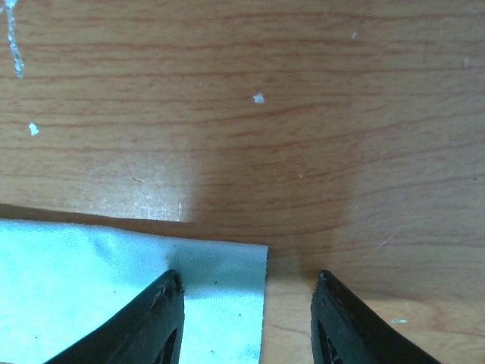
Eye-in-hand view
In image terms, is the light blue cloth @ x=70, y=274 left of the end effector? Answer in JSON.

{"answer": true}

